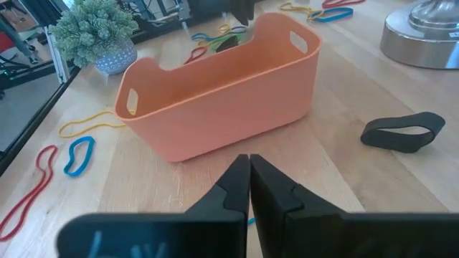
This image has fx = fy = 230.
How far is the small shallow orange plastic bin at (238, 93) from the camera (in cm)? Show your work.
Actual size ≈ 18.0 cm
Opposite edges: (125, 123), (318, 53)
Size in the image = sqrt((318 - 125)^2 + (123 - 53)^2) = 205 px
Distance = focal length * actual size / size in the image = 230 * 18.0 / 205 = 20.2 cm
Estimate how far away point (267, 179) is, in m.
0.078
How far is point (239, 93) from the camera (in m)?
0.207
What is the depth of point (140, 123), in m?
0.209
